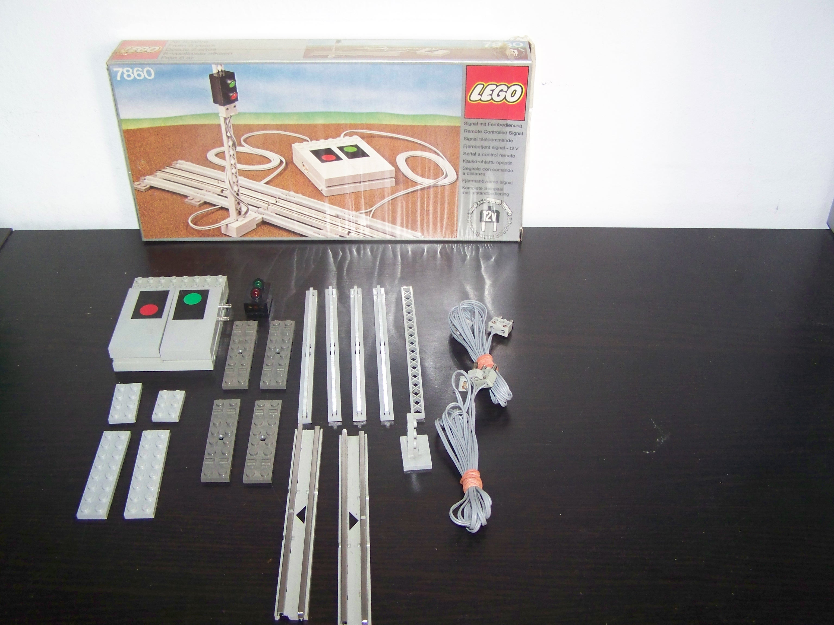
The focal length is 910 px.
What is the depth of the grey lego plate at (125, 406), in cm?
56.6
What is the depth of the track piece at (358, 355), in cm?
60.8
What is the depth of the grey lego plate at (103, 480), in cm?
52.1
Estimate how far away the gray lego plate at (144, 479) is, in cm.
52.7
